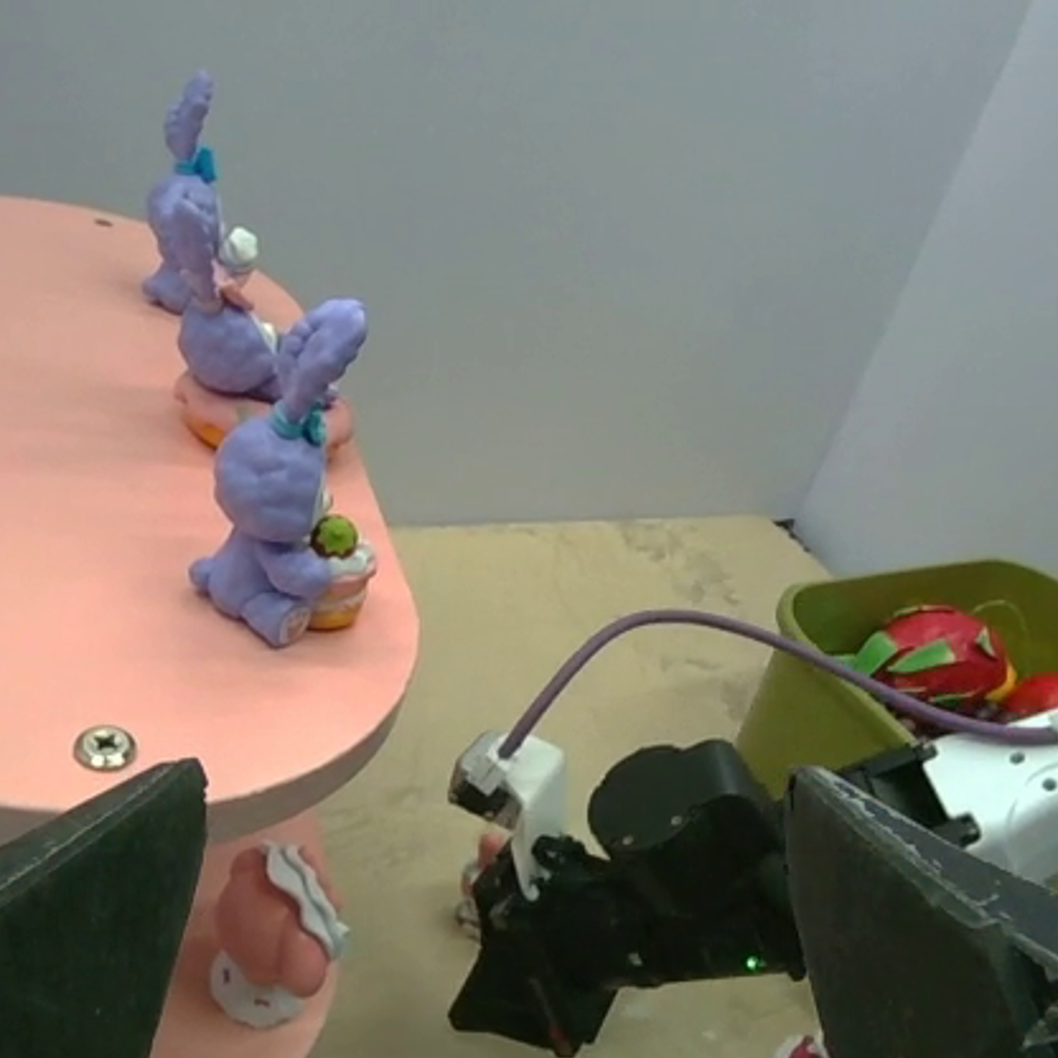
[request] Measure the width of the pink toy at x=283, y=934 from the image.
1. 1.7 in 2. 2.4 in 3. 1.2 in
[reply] 1.
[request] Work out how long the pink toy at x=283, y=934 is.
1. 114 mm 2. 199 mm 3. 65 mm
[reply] 3.
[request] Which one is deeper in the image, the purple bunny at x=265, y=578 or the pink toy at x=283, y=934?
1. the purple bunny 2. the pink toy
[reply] 2.
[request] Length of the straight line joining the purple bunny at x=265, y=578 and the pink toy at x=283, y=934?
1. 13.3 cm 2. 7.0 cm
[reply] 1.
